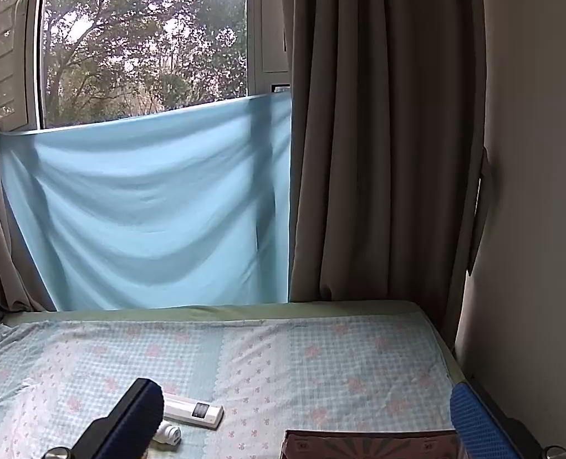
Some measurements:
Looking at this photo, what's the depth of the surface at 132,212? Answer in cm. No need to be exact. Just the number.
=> 117
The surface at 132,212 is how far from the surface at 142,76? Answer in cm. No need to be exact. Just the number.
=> 50
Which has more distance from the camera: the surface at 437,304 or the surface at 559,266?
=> surface at 437,304
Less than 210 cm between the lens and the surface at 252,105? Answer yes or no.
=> Yes
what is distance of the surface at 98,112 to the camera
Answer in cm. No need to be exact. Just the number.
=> 108
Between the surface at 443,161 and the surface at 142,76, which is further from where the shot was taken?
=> surface at 142,76
